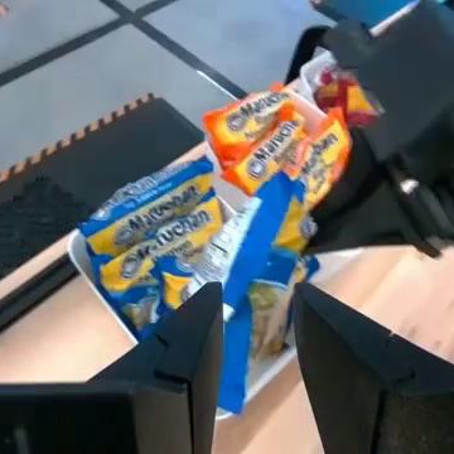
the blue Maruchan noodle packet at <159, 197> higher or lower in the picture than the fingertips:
Higher.
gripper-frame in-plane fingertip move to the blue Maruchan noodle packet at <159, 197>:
Left by 0.065 metres and down by 0.040 metres.
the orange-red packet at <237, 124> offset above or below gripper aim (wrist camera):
Up by 0.015 metres.
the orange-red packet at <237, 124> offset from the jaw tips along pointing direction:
0.336 metres.
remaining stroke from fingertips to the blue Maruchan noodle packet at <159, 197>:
0.251 metres.
